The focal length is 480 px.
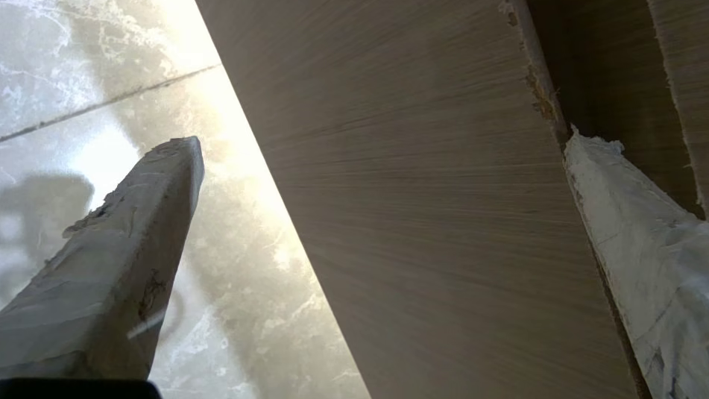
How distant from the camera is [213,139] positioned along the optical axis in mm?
531

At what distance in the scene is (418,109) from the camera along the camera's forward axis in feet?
0.600

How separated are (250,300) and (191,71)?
266mm

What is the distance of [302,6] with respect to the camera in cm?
21.6

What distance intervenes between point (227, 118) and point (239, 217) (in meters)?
0.114

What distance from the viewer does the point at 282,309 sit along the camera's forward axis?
22.56 inches

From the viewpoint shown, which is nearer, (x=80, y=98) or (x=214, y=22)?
(x=214, y=22)

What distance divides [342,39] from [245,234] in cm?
38.4

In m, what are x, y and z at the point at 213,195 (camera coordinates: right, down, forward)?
(-0.158, -0.004, 0.531)

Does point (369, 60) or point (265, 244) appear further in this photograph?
point (265, 244)

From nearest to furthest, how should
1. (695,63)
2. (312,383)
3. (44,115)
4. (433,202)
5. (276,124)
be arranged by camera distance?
(695,63) < (433,202) < (276,124) < (44,115) < (312,383)

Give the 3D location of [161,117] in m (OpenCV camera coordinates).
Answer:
(-0.207, -0.088, 0.504)

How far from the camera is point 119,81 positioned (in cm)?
48.5

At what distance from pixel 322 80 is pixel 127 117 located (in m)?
0.347

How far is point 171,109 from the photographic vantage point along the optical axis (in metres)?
0.509

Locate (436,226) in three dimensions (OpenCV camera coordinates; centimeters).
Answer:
(3.4, 1.1, 20.2)

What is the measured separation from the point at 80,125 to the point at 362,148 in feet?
1.247

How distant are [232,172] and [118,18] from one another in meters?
0.199

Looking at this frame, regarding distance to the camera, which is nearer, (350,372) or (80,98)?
(80,98)

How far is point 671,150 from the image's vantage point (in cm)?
12.4

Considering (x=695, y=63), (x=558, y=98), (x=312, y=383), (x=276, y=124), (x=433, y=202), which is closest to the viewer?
(x=695, y=63)

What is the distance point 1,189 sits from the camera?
0.438m

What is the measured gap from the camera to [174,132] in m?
0.512
